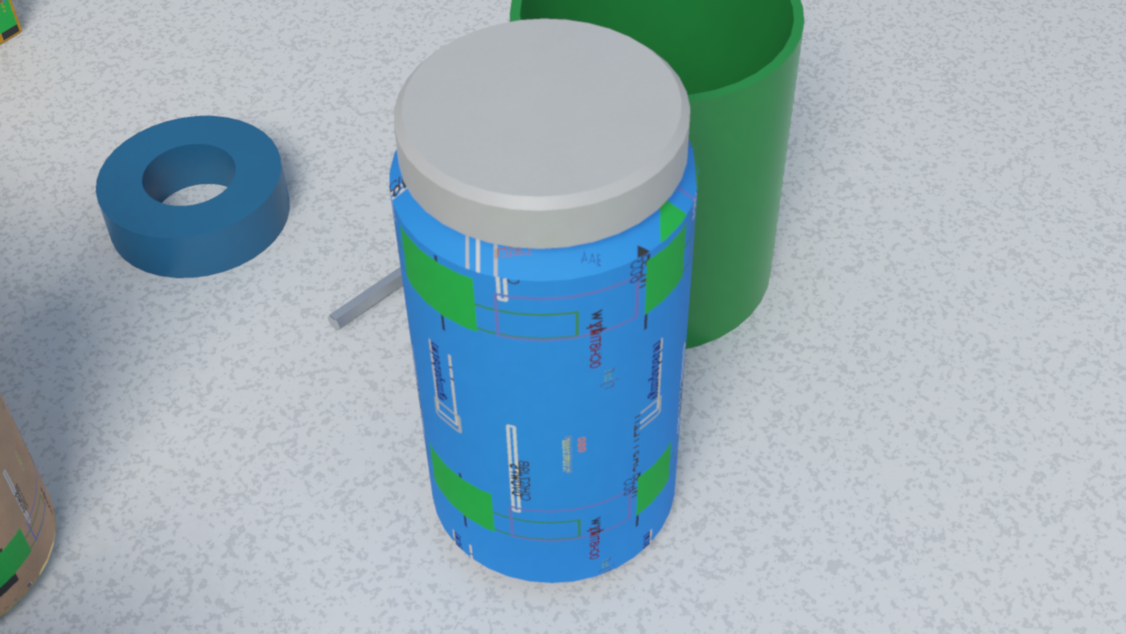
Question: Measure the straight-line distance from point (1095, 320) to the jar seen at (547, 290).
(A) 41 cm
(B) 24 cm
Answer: B

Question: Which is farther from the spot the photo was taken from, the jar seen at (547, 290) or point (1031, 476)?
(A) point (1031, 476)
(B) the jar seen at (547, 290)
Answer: A

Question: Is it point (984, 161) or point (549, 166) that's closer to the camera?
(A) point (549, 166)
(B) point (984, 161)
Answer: A

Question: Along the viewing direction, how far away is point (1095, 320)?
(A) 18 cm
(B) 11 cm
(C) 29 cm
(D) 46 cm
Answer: D

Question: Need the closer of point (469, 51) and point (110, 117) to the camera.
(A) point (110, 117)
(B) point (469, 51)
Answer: B

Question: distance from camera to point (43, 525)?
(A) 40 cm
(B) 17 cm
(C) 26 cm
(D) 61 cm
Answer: A

